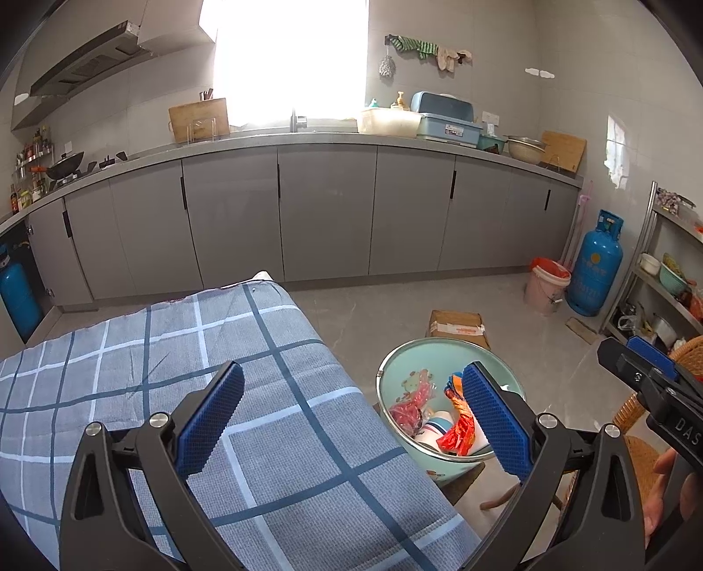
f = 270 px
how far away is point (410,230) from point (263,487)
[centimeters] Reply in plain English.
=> Point (410,230) lies at a distance from point (263,487) of about 127.0 cm.
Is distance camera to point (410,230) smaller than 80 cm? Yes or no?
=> No.
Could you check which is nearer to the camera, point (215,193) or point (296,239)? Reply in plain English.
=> Depth-wise, of point (215,193) and point (296,239), the nearer is point (215,193).
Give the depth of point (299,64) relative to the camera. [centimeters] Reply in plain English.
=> Relative to the camera, point (299,64) sits at a depth of 118.4 cm.
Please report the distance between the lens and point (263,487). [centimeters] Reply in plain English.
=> The camera depth at point (263,487) is 21.0 cm.
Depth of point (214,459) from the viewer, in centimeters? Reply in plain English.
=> From where the picture was taken, point (214,459) is about 22.7 cm away.
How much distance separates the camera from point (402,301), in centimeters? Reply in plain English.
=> The estimated depth of point (402,301) from the camera is 137.3 cm.
